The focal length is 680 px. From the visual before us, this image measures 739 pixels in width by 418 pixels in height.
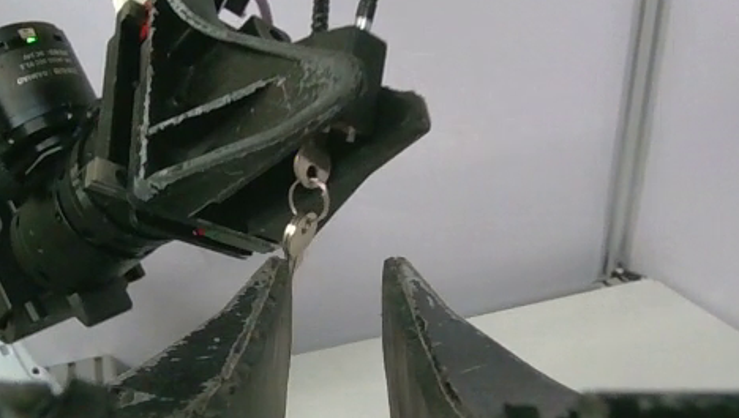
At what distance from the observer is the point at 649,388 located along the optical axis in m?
0.757

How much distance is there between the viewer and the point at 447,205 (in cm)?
91.7

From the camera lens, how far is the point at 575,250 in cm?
103.4

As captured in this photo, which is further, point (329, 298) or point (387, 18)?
point (329, 298)

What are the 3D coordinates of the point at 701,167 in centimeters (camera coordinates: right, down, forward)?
(42.6, -5.3, 89.1)

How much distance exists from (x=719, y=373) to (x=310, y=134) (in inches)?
29.57

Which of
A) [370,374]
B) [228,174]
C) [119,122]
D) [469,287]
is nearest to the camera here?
[228,174]

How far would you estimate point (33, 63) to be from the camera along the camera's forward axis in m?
0.290

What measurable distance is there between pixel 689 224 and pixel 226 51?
84.6 centimetres

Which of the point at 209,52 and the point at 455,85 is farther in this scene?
the point at 455,85

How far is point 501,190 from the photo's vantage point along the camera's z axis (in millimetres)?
941

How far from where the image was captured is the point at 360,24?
0.204m

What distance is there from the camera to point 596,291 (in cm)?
95.2

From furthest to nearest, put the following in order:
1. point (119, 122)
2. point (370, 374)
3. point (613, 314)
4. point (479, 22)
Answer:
point (613, 314), point (479, 22), point (370, 374), point (119, 122)

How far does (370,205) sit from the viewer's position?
0.871m

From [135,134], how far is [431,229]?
717mm

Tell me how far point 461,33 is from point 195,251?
416 millimetres

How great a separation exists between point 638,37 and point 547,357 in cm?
44.6

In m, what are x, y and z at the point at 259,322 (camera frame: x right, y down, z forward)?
(-0.017, 0.017, 0.104)

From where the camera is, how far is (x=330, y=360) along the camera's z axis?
79.9 centimetres

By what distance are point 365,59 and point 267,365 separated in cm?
11.3

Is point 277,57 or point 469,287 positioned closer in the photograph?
point 277,57

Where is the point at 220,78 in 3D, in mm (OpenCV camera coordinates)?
(-51, -44, 226)
